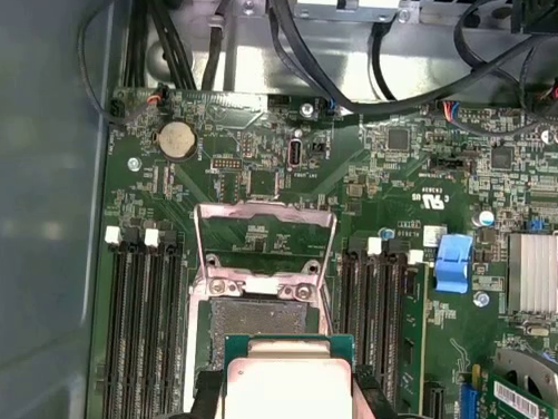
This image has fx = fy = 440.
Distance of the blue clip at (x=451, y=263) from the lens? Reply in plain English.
Looking through the camera, the blue clip at (x=451, y=263) is about 24.1 centimeters away.
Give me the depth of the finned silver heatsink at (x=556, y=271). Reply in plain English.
In this image, the depth of the finned silver heatsink at (x=556, y=271) is roughly 23.9 centimeters.
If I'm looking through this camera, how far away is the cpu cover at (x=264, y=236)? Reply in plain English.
The range from the camera to the cpu cover at (x=264, y=236) is 24.3 centimeters.
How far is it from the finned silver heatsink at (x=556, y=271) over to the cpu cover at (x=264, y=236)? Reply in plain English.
The cpu cover at (x=264, y=236) lies at a distance from the finned silver heatsink at (x=556, y=271) of about 15.7 centimeters.
